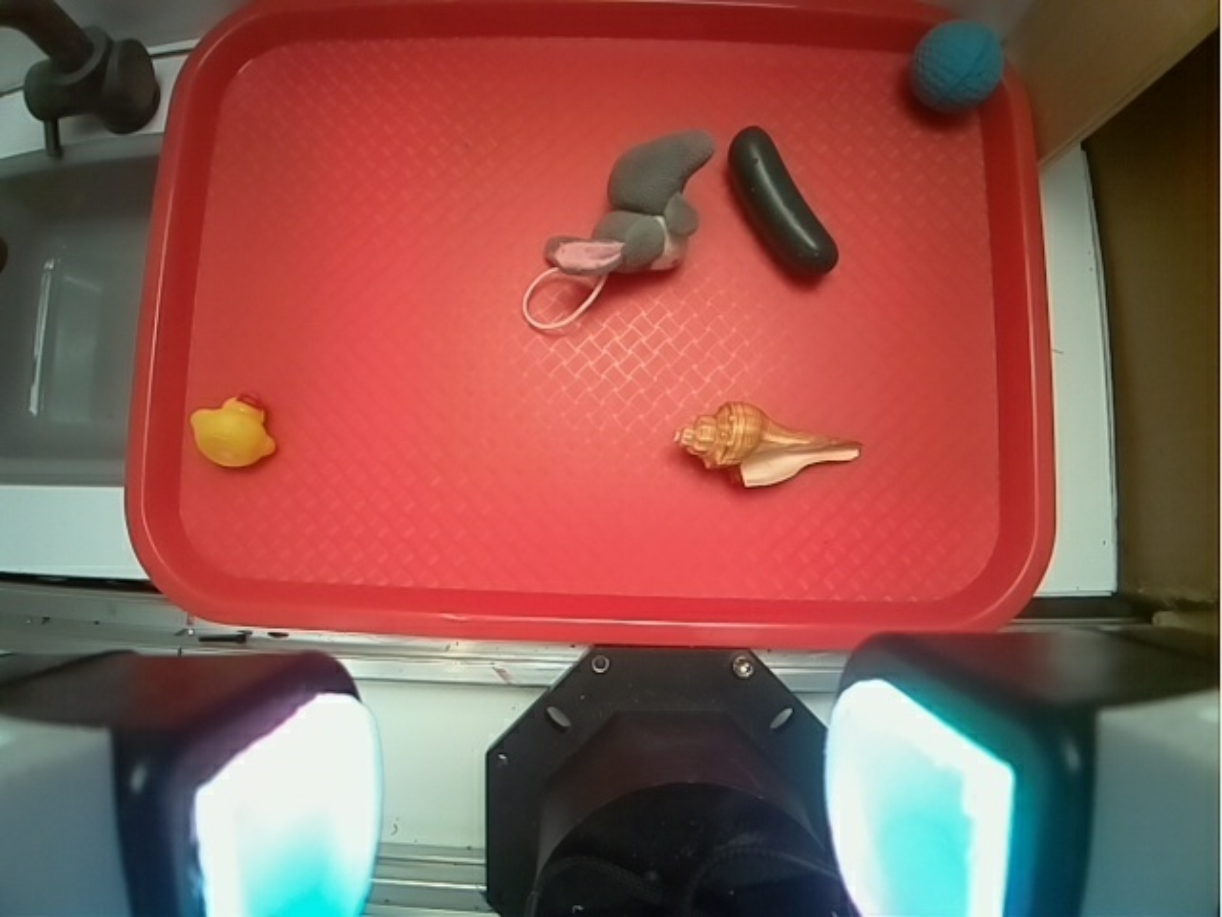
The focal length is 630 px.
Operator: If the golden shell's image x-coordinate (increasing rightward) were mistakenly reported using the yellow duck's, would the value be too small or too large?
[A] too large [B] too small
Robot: [B]
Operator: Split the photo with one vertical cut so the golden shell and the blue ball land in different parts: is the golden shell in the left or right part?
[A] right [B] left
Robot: [B]
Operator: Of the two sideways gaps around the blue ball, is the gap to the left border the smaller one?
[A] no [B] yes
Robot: [A]
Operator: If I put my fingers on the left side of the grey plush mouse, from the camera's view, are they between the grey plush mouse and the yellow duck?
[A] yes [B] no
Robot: [A]
